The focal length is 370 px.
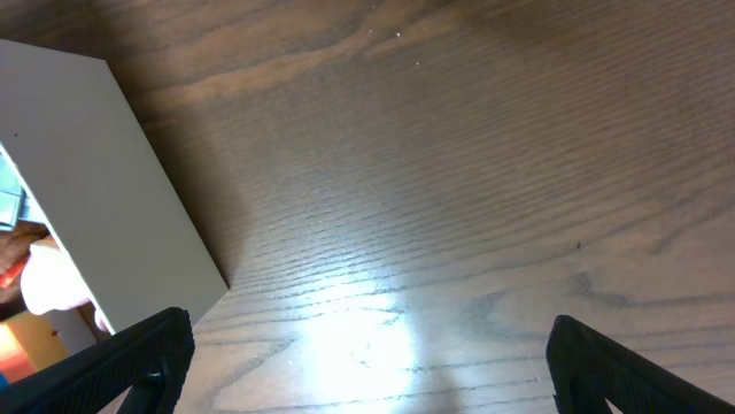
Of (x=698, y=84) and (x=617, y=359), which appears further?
(x=698, y=84)

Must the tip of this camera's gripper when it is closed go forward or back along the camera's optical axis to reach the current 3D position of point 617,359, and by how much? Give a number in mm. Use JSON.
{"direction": "back", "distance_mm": 27}

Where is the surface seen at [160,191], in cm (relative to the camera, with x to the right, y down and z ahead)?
(-14.0, -1.0, 25.4)

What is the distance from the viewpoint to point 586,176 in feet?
0.80

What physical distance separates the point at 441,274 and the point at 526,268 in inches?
2.32

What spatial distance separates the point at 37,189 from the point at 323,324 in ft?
0.63

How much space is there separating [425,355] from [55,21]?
0.35 metres

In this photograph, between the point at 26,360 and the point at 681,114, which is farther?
the point at 26,360

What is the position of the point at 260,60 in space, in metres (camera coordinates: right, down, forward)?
(-0.069, -0.096, 0.246)

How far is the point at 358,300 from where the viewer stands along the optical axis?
27.8 centimetres

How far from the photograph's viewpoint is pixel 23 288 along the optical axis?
24.2 centimetres

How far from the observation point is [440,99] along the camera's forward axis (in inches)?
9.49

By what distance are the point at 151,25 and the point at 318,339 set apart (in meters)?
0.25

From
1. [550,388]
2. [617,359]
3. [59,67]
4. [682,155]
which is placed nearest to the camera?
[617,359]

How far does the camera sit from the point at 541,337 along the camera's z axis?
0.889ft

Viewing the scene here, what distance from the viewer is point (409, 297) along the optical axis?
27.3 cm

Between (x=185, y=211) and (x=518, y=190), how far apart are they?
9.29 inches

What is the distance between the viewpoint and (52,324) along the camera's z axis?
0.27 metres

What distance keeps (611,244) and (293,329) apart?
23.6 cm

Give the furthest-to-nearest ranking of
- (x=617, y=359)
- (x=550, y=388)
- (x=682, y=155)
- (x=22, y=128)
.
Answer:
(x=550, y=388)
(x=682, y=155)
(x=22, y=128)
(x=617, y=359)

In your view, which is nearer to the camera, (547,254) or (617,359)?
(617,359)

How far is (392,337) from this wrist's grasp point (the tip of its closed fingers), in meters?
0.20

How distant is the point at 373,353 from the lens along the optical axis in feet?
0.94

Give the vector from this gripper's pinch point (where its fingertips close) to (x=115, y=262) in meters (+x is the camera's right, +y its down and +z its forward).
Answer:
(-0.131, -0.005, 0.101)

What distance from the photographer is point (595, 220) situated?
249 mm

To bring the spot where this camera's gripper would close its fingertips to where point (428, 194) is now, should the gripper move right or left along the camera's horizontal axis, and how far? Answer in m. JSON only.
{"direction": "right", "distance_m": 0.045}

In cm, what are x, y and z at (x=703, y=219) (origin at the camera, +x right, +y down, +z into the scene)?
(22.2, 0.9, 24.2)
